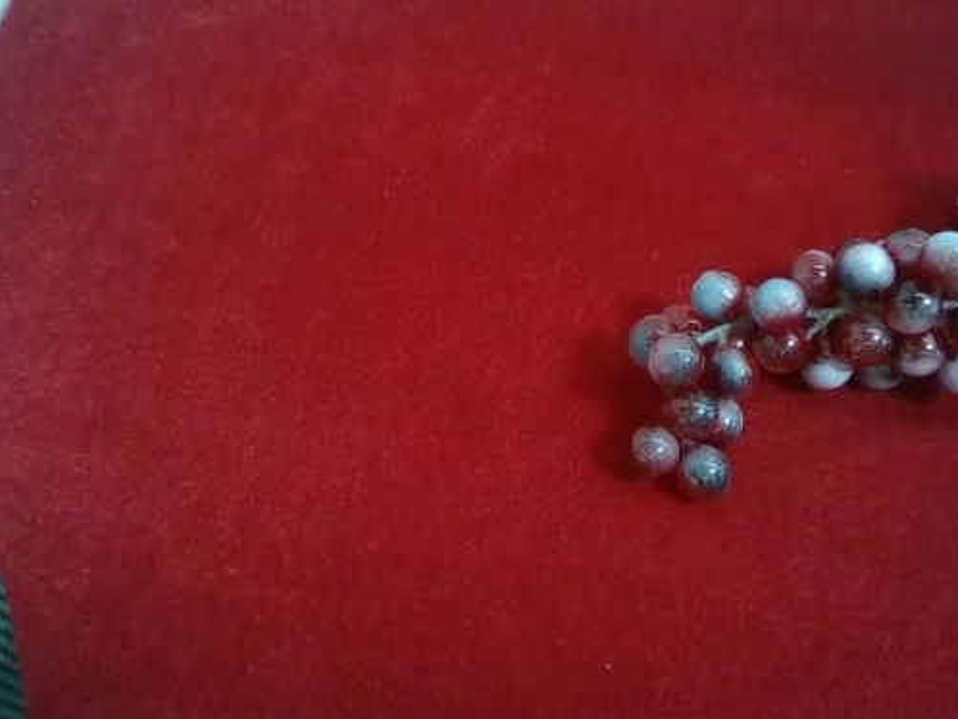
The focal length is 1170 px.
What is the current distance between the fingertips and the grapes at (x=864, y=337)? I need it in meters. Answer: 0.306 meters
